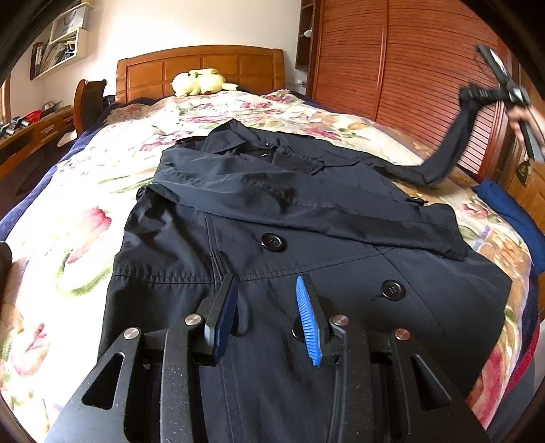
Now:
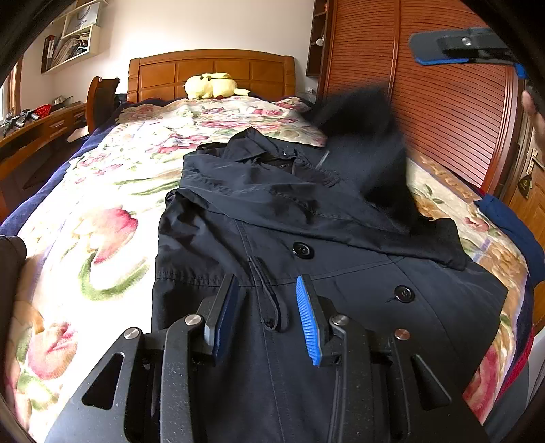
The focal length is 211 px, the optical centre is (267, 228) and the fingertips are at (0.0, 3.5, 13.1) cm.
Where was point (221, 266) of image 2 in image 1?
[180, 262]
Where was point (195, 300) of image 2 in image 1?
[149, 298]
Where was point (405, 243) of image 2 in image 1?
[396, 232]
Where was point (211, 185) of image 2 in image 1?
[183, 178]
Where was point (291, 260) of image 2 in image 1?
[259, 253]
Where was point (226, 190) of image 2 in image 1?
[198, 182]
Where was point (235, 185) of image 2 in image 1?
[207, 176]
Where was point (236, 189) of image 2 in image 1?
[207, 181]
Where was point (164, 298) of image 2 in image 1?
[116, 296]
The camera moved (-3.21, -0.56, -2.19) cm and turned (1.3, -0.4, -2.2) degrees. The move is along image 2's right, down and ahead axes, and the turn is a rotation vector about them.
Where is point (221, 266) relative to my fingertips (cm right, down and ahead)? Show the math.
Same point in image 1: (180, 262)
Lens distortion: too large to triangulate
Estimated depth: about 19.3 cm
Right of the camera: about -4.4 cm
Down from the camera: about 3.6 cm
Offset = (right, down, depth) - fingertips = (-4.4, 3.6, 19.3) - (0.0, 3.5, 13.1) = (-4.4, 0.1, 6.2) cm
Would closing now pinch that exact spot? no
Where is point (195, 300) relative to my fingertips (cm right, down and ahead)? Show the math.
Same point in image 1: (149, 298)
Lens distortion: too large to triangulate
Estimated depth: about 15.7 cm
Right of the camera: about -5.9 cm
Down from the camera: about 5.8 cm
Offset = (right, down, depth) - fingertips = (-5.9, 5.8, 15.7) - (0.0, 3.5, 13.1) = (-5.9, 2.3, 2.6) cm
Would closing now pinch that exact spot? no
